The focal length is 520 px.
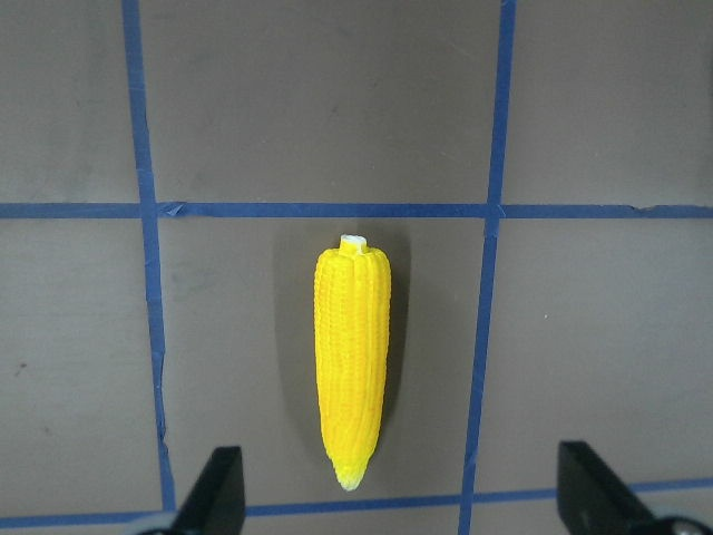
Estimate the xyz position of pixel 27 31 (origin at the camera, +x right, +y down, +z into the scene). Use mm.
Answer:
(-199, -142, 309)

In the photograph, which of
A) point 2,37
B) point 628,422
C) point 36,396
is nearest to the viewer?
point 2,37

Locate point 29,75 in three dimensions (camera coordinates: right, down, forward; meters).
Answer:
(-0.201, -0.118, 0.315)

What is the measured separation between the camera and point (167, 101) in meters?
0.327

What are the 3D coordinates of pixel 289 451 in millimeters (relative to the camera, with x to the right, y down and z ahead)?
(-54, 142, 399)

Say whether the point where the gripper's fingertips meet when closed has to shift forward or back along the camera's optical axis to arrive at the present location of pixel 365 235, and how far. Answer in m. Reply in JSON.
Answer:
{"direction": "forward", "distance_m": 0.202}

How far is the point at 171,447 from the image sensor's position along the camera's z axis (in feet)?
1.272

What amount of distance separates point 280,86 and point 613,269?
0.274 m

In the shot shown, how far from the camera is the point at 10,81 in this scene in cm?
31.5

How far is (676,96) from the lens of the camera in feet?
1.183

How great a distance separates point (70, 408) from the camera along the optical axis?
372mm

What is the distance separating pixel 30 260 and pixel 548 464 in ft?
1.374

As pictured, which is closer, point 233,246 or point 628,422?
point 233,246

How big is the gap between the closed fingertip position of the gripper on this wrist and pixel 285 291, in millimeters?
220

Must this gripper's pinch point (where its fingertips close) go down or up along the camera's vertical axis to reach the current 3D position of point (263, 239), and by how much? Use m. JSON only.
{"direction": "up", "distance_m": 0.077}

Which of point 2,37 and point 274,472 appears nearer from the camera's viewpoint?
point 2,37

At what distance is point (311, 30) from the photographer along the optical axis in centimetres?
32.6

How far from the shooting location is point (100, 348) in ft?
1.190

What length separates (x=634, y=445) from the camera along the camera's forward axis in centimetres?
43.2

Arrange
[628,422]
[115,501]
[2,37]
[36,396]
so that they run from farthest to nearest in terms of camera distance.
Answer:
1. [628,422]
2. [115,501]
3. [36,396]
4. [2,37]

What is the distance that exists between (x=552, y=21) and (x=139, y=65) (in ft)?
0.872

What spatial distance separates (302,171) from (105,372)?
0.200 metres

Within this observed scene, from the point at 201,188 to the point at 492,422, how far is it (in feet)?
0.927

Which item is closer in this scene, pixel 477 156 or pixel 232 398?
pixel 477 156

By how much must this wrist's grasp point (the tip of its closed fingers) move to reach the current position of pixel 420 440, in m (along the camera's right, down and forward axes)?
(0.037, 0.079, 0.248)

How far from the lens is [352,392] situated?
343 mm

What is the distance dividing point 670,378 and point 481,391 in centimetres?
15.7
